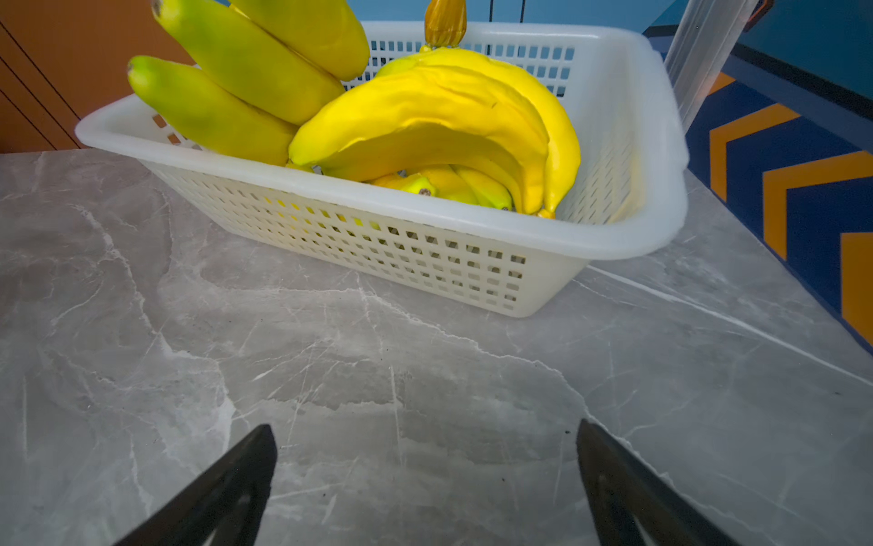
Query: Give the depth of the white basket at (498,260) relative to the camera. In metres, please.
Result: Roughly 0.148 m
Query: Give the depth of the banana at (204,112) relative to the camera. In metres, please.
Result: Roughly 0.147 m
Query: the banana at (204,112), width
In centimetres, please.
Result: Roughly 2.8 cm
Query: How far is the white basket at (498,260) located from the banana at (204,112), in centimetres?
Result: Roughly 15.6 cm
